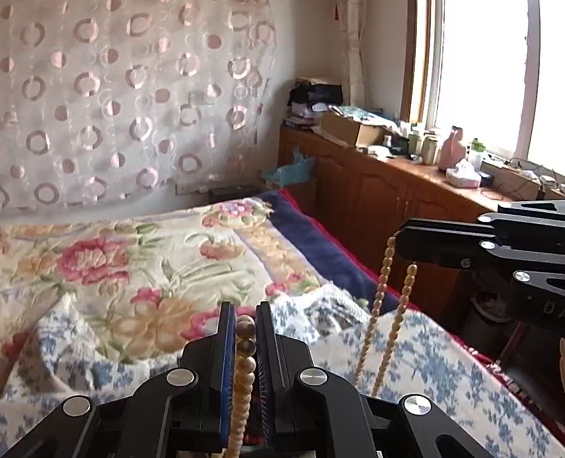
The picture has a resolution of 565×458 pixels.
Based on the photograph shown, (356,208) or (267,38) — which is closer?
(356,208)

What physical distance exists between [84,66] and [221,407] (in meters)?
2.02

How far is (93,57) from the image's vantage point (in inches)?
58.60

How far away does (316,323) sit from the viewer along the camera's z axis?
85.6 cm

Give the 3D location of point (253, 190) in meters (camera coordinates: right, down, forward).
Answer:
(-0.195, -0.261, 2.233)

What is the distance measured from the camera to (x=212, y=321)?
0.83m

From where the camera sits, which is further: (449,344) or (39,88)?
(39,88)

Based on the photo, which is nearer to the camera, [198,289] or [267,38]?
[198,289]

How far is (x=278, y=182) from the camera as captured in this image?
75.64 inches

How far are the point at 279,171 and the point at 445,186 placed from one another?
95.3 centimetres

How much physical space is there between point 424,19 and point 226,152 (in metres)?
1.58

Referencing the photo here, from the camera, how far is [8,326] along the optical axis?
0.66 meters

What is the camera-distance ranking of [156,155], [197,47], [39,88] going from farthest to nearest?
[156,155] > [197,47] > [39,88]

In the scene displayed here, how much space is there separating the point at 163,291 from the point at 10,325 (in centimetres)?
47.6

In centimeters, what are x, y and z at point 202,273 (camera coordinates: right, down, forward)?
(-25.3, 14.3, 104.7)

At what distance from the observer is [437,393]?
0.37 m

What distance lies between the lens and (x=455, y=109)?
68.81 inches

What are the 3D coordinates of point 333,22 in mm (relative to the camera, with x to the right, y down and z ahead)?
(420, -1533, 2139)

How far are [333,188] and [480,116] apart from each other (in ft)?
3.26

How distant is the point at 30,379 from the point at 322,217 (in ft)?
5.88

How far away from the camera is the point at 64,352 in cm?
60.4

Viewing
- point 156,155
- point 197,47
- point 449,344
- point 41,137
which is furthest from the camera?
point 156,155

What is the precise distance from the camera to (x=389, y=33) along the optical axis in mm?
1815
